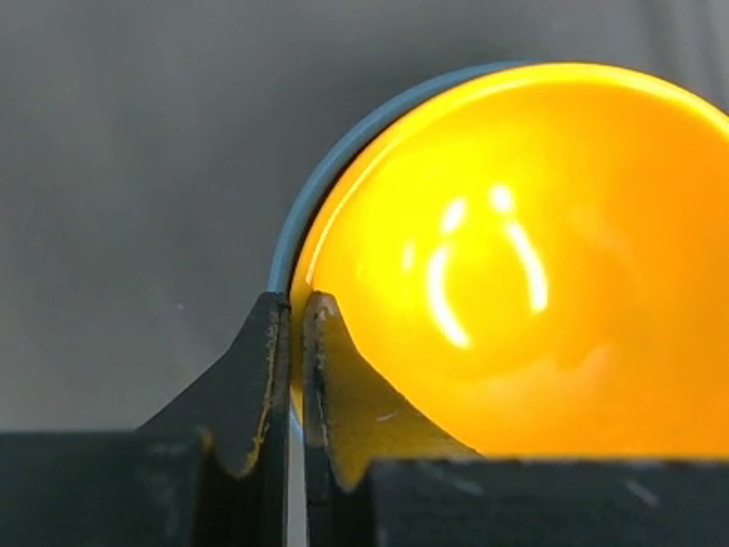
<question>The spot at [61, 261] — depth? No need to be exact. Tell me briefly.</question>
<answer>Estimated at 195 mm.</answer>
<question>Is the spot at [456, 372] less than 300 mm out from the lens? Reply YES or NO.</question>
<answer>YES.</answer>
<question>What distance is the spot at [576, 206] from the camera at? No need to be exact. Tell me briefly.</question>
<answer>Roughly 178 mm from the viewpoint.</answer>
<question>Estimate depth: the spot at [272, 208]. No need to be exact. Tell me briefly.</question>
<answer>Estimated at 199 mm.</answer>
